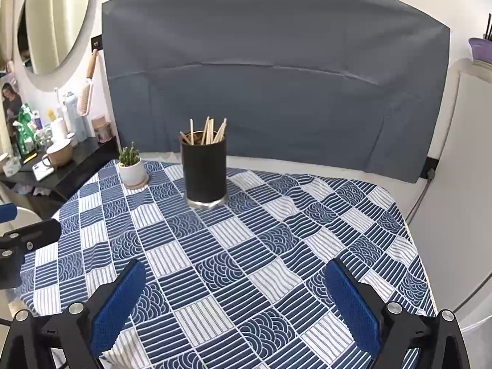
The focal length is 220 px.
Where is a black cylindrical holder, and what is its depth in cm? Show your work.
Location: (203, 162)
Edges: (184, 174), (225, 173)
Span in pixels = √((225 - 184)² + (174 - 173)²) = 41 px
Physical span ≈ 9.8 cm
Distance from the camera = focal length · physical span / span in pixels = 220 · 9.8 / 41 = 52.6 cm
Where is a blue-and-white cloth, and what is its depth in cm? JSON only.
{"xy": [236, 316], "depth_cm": 32.9}
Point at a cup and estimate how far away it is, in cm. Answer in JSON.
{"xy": [58, 154], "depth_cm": 58.1}
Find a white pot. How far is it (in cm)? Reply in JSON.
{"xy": [133, 175], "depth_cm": 59.2}
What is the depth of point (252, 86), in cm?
59.5
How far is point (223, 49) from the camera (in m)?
0.539
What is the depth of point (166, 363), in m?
0.258
